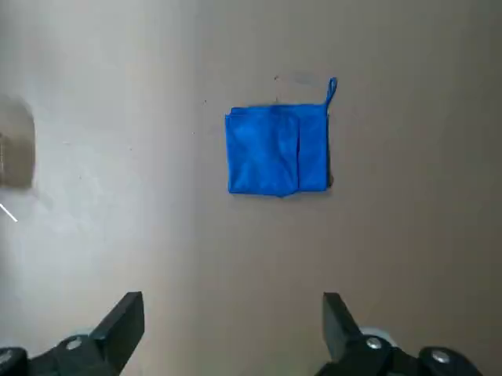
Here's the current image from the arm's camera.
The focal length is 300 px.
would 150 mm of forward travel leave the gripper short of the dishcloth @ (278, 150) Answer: yes
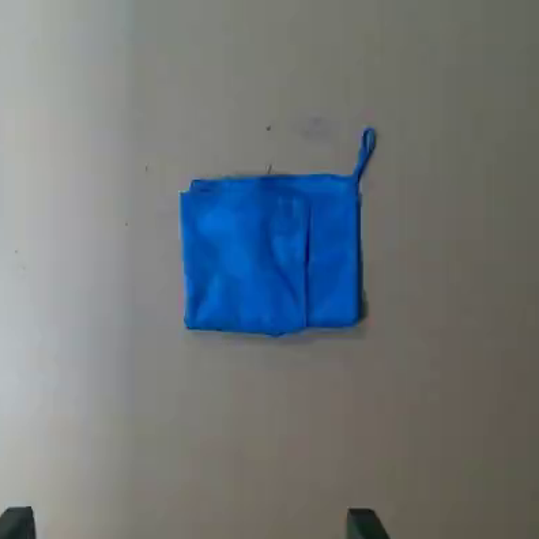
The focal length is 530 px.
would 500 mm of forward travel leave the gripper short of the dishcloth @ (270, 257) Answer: no
